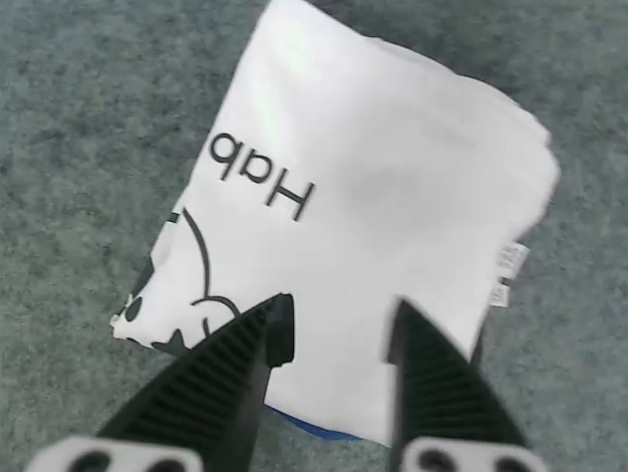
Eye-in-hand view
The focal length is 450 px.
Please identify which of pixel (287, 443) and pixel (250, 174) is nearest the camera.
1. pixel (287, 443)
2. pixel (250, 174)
2

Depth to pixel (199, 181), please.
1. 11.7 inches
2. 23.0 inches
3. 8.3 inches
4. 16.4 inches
3

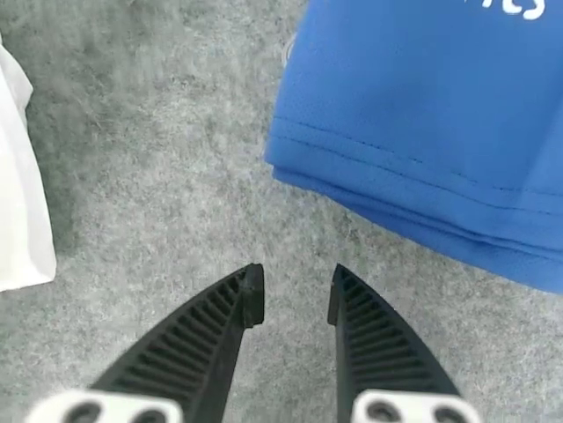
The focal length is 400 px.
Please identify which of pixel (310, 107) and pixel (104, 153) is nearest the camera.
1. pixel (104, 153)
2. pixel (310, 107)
2

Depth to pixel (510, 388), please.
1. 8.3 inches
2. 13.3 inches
1

